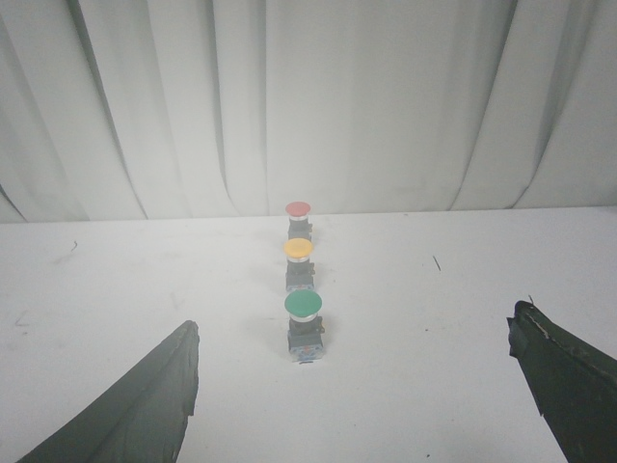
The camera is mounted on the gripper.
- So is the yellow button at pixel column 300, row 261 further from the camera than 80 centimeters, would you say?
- Nope
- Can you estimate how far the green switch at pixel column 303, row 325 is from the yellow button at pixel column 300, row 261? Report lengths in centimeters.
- Somewhere around 10.7 centimeters.
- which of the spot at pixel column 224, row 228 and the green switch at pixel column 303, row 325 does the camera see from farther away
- Probably the spot at pixel column 224, row 228.
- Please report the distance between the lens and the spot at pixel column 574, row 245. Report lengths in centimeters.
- The camera is 60.2 centimeters from the spot at pixel column 574, row 245.
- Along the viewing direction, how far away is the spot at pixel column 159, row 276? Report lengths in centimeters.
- The camera is 56.6 centimeters from the spot at pixel column 159, row 276.
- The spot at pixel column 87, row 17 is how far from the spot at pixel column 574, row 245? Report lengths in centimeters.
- It's about 78.7 centimeters.
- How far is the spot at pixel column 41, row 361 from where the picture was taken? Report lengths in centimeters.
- The spot at pixel column 41, row 361 sits about 43.6 centimeters away.
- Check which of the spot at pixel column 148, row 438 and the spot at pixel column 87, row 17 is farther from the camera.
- Farther: the spot at pixel column 87, row 17
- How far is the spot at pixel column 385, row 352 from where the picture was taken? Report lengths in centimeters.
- That's 43.0 centimeters.
